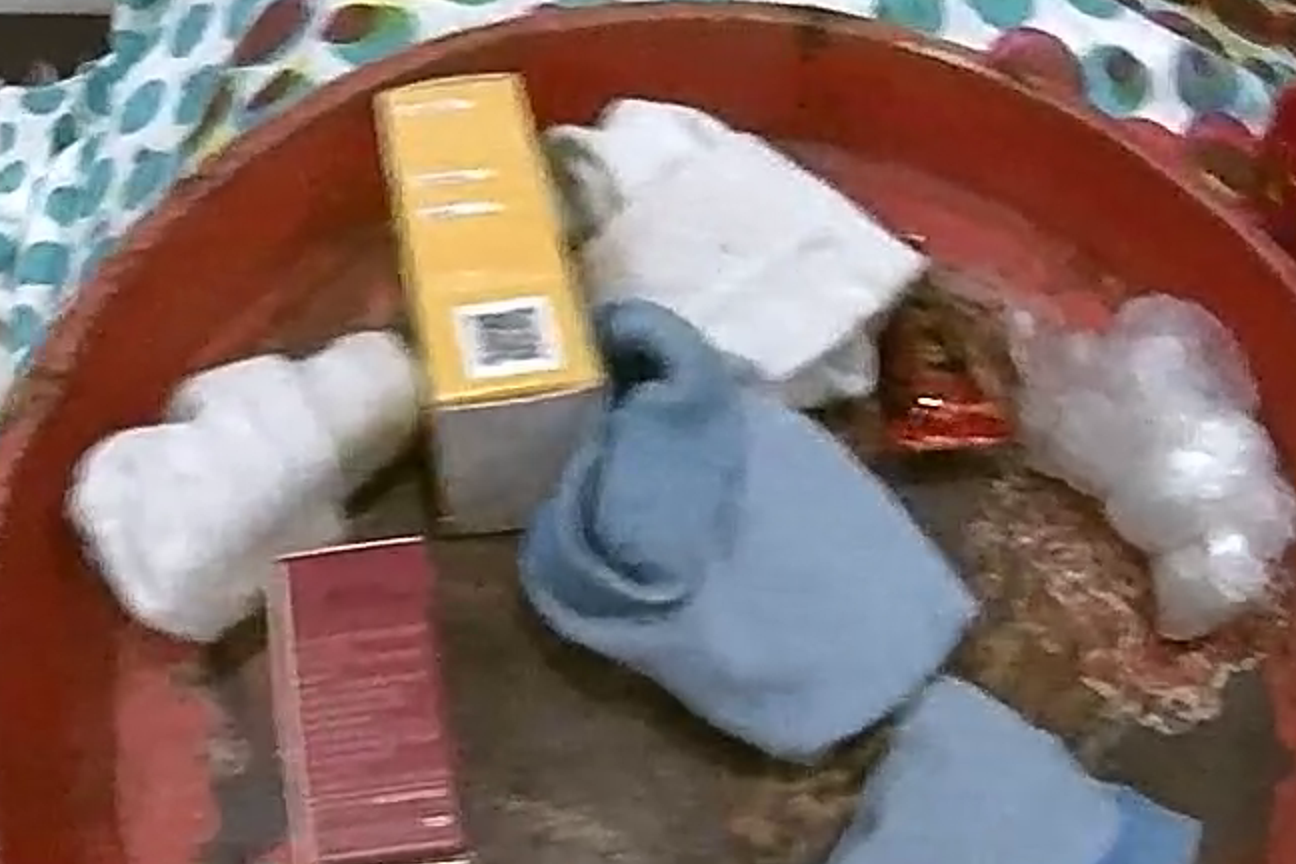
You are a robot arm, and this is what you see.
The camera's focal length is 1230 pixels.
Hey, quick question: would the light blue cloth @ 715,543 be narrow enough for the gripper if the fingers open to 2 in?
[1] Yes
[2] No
2
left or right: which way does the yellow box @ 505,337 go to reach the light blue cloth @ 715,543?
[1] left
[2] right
2
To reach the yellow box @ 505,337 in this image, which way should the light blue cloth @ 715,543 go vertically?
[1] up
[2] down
1
